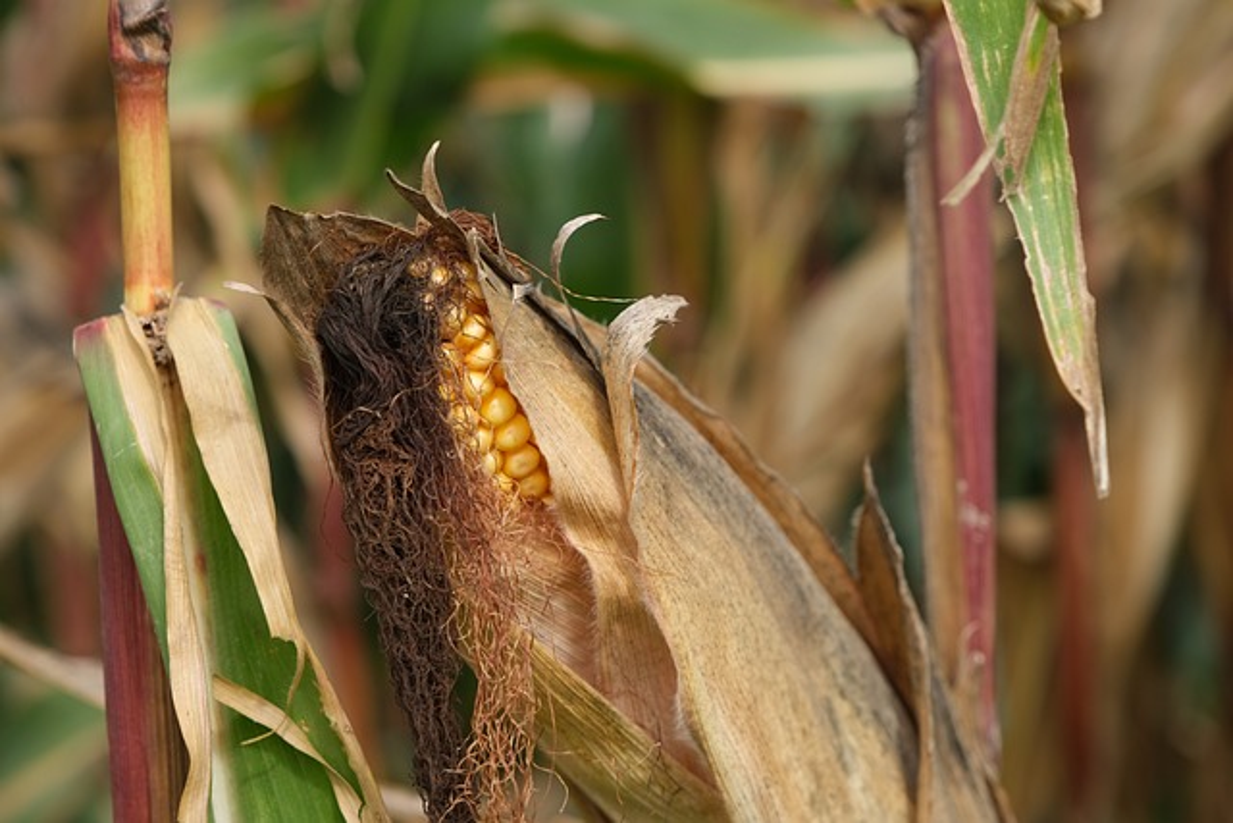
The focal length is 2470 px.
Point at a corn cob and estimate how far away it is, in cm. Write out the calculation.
Position in the image: (486, 390)
Opposite edges: (440, 265), (524, 500)
Span in pixels = sqrt((524 - 440)^2 + (500 - 265)^2) = 250 px
Actual span: about 5.4 cm
Distance = focal length * actual span / span in pixels = 2470 * 5.4 / 250 = 53.4 cm
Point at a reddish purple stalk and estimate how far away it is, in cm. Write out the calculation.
Position in the image: (956, 374)
Opposite edges: (939, 22), (991, 756)
Span in pixels = sqrt((991 - 939)^2 + (756 - 22)^2) = 736 px
Actual span: about 18.9 cm
Distance = focal length * actual span / span in pixels = 2470 * 18.9 / 736 = 63.4 cm
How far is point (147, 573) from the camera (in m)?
0.527
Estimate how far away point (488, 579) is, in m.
0.522
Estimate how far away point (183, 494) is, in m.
0.537
